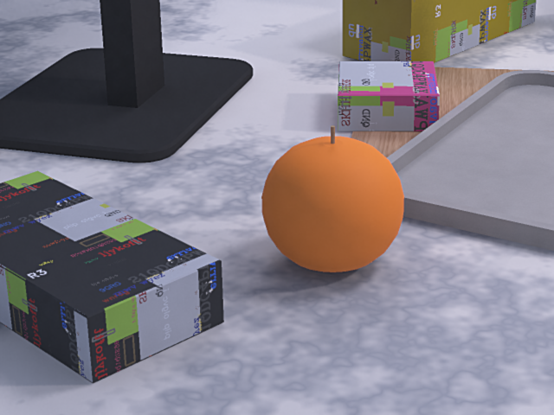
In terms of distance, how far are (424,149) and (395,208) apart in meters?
0.190

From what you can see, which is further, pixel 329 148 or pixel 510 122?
pixel 510 122

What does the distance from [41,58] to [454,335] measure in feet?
1.900

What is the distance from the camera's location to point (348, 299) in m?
0.703

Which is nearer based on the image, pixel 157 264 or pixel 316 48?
pixel 157 264

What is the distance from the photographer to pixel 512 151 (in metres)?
0.887

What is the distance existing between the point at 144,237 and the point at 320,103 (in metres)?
0.339

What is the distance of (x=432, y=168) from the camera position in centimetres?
86.2

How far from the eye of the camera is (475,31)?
43.88 inches

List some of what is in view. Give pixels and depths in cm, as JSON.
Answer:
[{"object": "box", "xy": [98, 279], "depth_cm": 64.7}]

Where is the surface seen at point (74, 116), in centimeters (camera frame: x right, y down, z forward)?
(-15.3, -6.9, 95.1)

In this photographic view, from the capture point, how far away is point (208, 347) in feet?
2.160

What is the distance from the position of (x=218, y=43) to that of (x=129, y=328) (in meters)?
0.556

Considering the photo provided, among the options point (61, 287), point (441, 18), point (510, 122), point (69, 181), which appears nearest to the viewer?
point (61, 287)

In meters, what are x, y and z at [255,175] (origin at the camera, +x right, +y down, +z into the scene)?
(-0.015, -0.022, 0.866)

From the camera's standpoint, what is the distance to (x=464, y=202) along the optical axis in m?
0.809

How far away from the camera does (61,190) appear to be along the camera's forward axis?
0.752 metres

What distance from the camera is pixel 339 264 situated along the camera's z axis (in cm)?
70.7
